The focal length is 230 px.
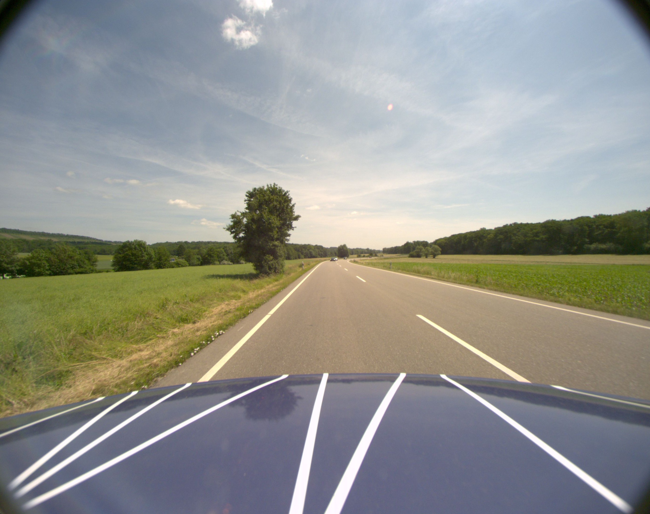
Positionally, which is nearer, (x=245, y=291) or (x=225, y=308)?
(x=225, y=308)

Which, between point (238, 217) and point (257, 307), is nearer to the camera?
point (257, 307)

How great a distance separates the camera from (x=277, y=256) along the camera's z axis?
2345 cm

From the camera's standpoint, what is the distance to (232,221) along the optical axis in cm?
2130

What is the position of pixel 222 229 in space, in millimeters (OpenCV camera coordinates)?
(-9757, -2842, 21502)

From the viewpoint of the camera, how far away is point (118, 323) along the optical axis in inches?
283

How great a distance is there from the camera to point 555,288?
19.1 metres

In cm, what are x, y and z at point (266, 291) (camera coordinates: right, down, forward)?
(-314, 168, 1210)

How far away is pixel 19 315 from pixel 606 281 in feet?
146

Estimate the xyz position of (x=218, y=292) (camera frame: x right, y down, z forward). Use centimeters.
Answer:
(-642, 191, 1353)

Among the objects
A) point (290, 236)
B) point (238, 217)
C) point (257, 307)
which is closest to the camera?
point (257, 307)

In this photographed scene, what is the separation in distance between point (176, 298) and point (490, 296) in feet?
45.2

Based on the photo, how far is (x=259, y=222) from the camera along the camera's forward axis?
21.9 meters

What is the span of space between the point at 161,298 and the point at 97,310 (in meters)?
2.35

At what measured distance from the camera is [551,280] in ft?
78.4

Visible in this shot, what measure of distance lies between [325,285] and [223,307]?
5.79 metres

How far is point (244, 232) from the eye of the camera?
69.6 feet

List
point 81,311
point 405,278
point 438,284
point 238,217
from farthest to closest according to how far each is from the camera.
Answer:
point 238,217 → point 405,278 → point 438,284 → point 81,311

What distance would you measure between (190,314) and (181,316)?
0.92 feet

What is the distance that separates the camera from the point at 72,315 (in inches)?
294

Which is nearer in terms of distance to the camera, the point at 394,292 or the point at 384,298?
the point at 384,298

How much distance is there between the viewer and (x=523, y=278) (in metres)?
26.9

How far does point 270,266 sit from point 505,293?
18187mm
